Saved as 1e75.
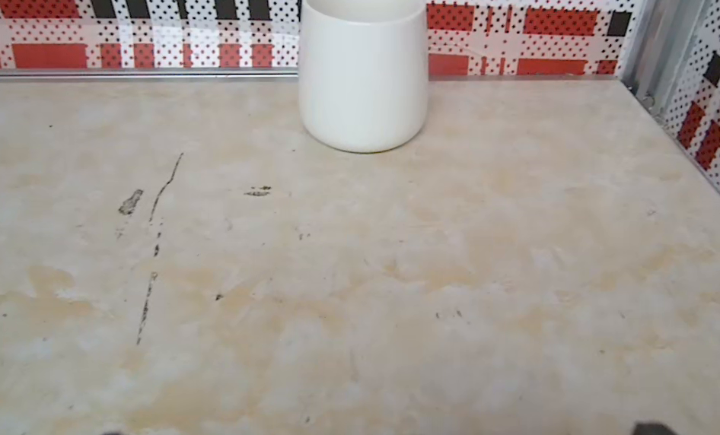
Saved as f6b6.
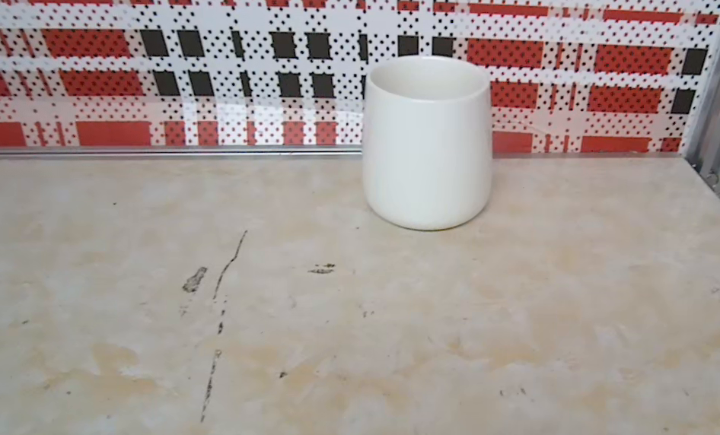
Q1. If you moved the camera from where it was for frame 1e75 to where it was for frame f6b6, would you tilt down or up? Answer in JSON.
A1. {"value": "up"}

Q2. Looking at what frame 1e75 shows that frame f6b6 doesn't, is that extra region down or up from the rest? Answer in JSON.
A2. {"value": "down"}

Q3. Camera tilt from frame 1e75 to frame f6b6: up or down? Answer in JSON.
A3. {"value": "up"}

